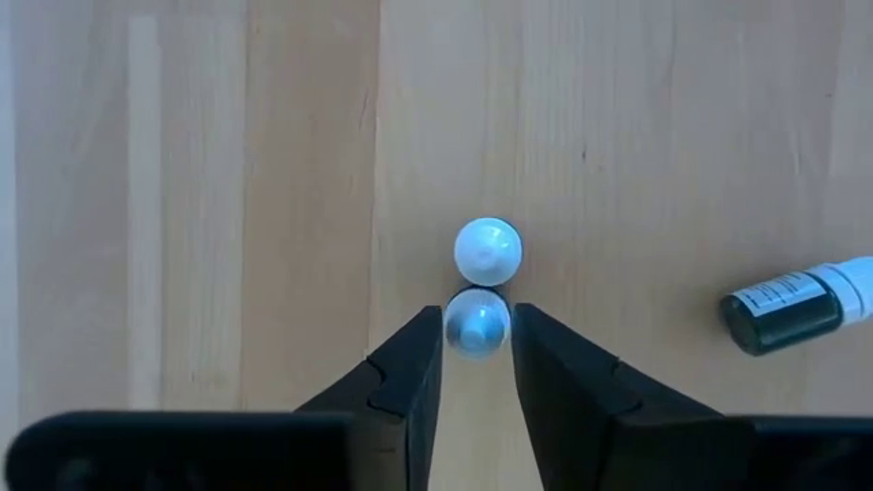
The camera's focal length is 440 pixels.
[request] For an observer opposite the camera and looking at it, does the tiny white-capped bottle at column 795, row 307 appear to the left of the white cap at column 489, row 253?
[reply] yes
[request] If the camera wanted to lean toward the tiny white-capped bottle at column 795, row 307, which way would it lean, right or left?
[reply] right
